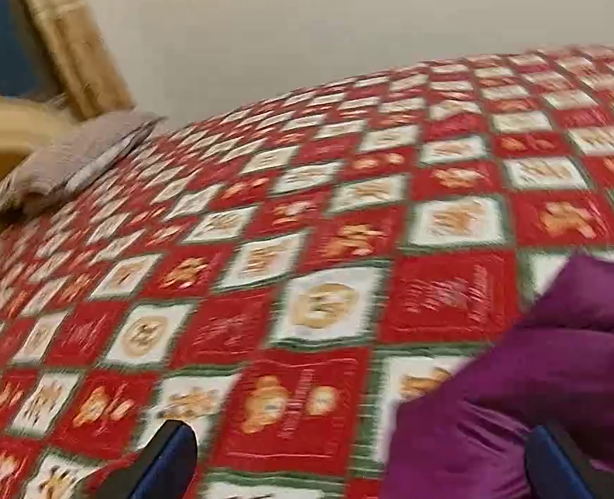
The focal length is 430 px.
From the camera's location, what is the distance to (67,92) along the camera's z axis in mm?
1541

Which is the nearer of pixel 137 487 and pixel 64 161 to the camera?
pixel 137 487

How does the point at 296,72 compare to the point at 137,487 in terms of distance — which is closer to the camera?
the point at 137,487

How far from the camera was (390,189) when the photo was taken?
1.524 feet

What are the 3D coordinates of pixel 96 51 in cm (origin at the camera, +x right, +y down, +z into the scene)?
(-91.5, -86.4, 157.4)

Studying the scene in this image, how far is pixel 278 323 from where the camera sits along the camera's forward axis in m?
0.338

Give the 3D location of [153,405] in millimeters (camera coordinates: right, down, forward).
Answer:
(-127, 121, 318)

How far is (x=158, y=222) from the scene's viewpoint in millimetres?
646

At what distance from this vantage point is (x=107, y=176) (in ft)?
3.857

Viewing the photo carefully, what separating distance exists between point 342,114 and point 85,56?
4.443 feet

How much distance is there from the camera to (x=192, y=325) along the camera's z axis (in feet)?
1.282

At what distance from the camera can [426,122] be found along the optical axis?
0.637 meters

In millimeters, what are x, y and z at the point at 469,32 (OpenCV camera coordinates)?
(699, -1016, 1705)

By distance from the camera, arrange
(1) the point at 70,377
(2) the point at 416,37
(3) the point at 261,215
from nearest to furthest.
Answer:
(1) the point at 70,377
(3) the point at 261,215
(2) the point at 416,37

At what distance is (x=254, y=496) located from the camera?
0.718 feet

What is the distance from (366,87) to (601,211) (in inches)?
30.50

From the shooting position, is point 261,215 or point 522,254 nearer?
point 522,254

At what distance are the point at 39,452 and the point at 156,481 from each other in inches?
12.78

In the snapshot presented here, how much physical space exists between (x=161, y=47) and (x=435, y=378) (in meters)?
2.256

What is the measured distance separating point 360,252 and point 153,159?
883 mm

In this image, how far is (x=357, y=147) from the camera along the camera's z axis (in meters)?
0.625

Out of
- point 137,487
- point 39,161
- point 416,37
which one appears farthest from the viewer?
point 416,37

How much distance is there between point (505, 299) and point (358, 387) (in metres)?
0.118
